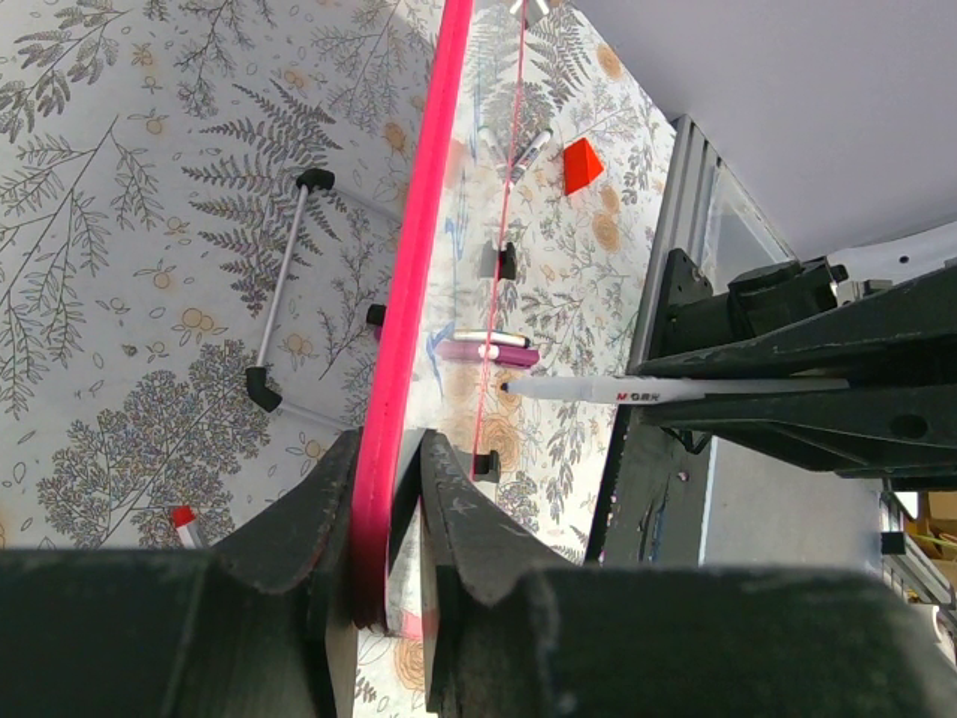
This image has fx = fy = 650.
Using a depth slice that isolates whichever of the metal rod at (286, 261) and the marker at (603, 389) is nearer, would the slice exclude the marker at (603, 389)?
no
Suppose the lens is sharp at the distance of the metal rod at (286, 261). Is the marker at (603, 389) blurry from being behind the focus or in front of the focus?
in front of the focus
If this picture were projected onto a translucent screen, which side would the metal rod at (286, 261) be on for someone watching from behind it: left or right?
right
After giving the photo a quarter turn to the left, is the gripper above or below the marker at (603, 389)?
below
When the metal rod at (286, 261) is pulled away from the marker at (603, 389), which side of the metal rod at (286, 261) goes last, right or left?
right
